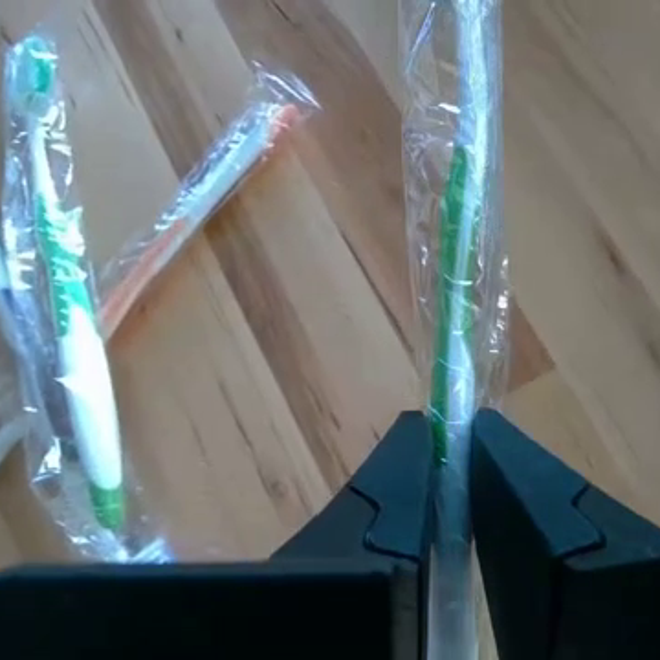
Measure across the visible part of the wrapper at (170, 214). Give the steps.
True span ≈ 11.0 cm
Edges: (101, 291), (296, 77)
Span in the image = √((296 − 101)² + (291 − 77)²) = 290 px
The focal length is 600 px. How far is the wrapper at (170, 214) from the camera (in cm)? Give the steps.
Distance = focal length × true span ÷ span in the image = 600 × 11.0 ÷ 290 = 22.8 cm
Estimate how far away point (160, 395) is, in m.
0.199
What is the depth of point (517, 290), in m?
0.211
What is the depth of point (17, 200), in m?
0.201
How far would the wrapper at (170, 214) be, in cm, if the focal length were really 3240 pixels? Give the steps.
Distance = focal length × true span ÷ span in the image = 3240 × 11.0 ÷ 290 = 122.9 cm
